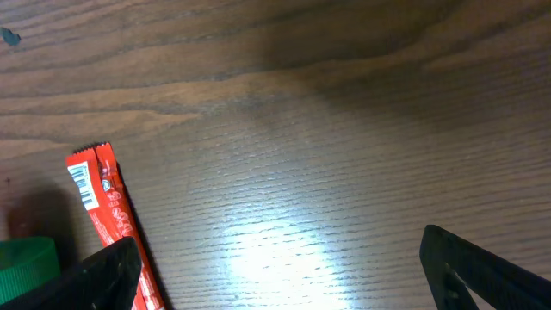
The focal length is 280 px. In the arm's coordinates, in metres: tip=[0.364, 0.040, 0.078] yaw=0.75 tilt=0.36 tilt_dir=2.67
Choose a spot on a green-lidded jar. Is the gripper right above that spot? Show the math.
Green-lidded jar: pixel (29, 265)
Going straight down, the gripper lands at: (290, 195)
Gap right in the picture: about -0.162 m
Gap up in the picture: about -0.045 m
Picture right, in the arm's axes = (cos(yaw), sin(yaw)) = (cos(0.75), sin(0.75)) = (0.732, 0.682)
Picture up, in the arm's axes = (-sin(yaw), cos(yaw)) = (-0.682, 0.732)
Move = gap right * picture right + gap up * picture up = -0.162 * (0.732, 0.682) + (-0.045) * (-0.682, 0.732) = (-0.088, -0.143) m
New position = tip + move = (0.364, 0.040) + (-0.088, -0.143) = (0.276, -0.103) m
Length of the move = sqrt((-0.088)^2 + (-0.143)^2) = 0.168 m
Lined up (within 0.02 m)? 0.168 >= 0.02, so no
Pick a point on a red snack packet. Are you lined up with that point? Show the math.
Red snack packet: pixel (92, 168)
Going straight down, the gripper lands at: (290, 195)
Gap right in the picture: about -0.136 m
Gap up in the picture: about 0.015 m
Picture right, in the arm's axes = (cos(yaw), sin(yaw)) = (cos(0.75), sin(0.75)) = (0.732, 0.682)
Picture up, in the arm's axes = (-sin(yaw), cos(yaw)) = (-0.682, 0.732)
Move = gap right * picture right + gap up * picture up = -0.136 * (0.732, 0.682) + 0.015 * (-0.682, 0.732) = (-0.110, -0.082) m
New position = tip + move = (0.364, 0.040) + (-0.110, -0.082) = (0.254, -0.042) m
Length of the move = sqrt((-0.110)^2 + (-0.082)^2) = 0.137 m
Lined up (within 0.02 m)? 0.137 >= 0.02, so no
